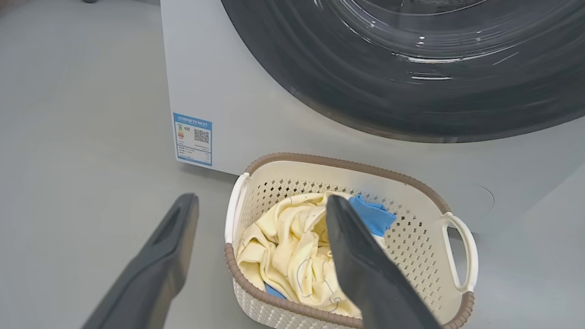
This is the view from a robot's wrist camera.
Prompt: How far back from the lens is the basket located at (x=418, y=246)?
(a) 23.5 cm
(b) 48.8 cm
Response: (b)

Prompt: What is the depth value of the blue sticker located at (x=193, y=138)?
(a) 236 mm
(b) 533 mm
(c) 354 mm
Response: (b)

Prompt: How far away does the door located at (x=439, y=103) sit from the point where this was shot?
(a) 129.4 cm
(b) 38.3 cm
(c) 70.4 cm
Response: (b)

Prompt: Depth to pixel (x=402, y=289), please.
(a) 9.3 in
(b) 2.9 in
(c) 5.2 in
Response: (b)

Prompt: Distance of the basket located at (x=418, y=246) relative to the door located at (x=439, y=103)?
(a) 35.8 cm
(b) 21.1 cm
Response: (b)

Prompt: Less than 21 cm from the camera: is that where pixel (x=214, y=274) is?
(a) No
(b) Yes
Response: (a)

